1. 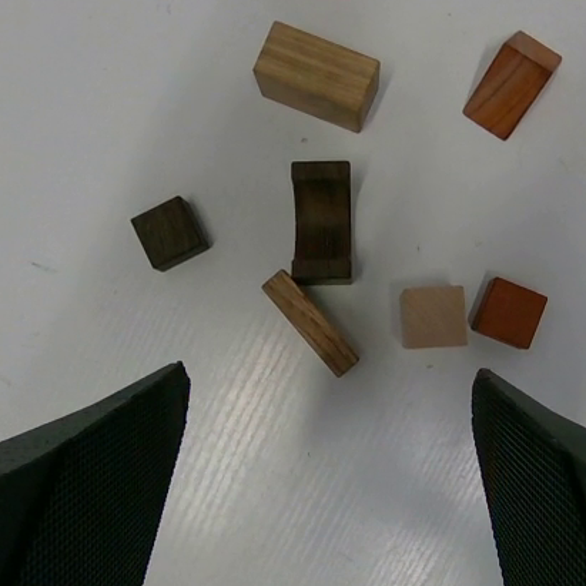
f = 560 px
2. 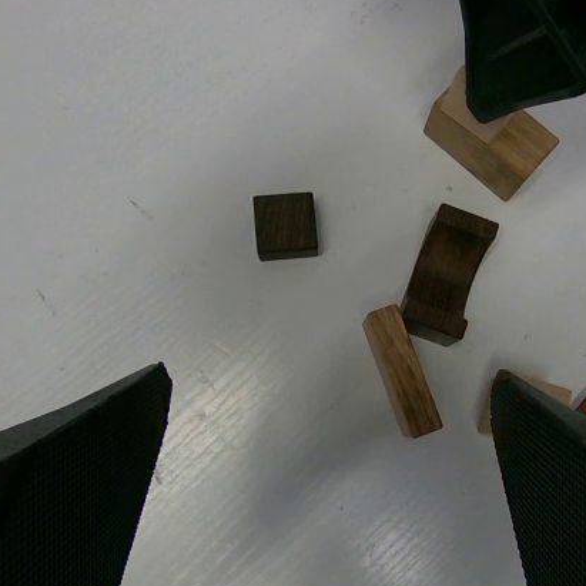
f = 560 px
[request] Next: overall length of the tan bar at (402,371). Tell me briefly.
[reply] around 59 mm
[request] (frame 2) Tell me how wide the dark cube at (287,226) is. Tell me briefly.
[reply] Looks like 29 mm.
